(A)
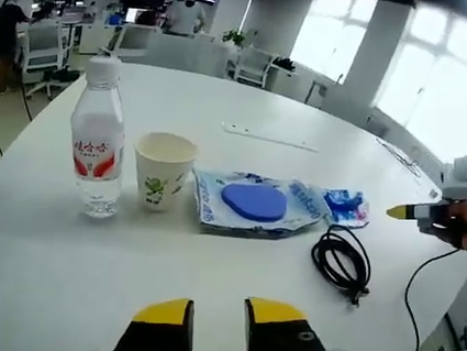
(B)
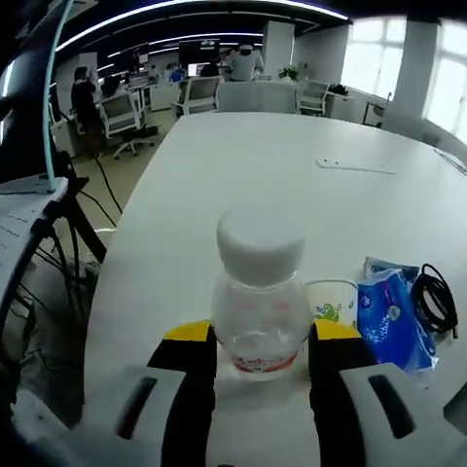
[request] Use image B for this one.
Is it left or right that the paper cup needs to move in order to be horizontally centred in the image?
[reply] left
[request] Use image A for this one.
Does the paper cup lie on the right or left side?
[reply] left
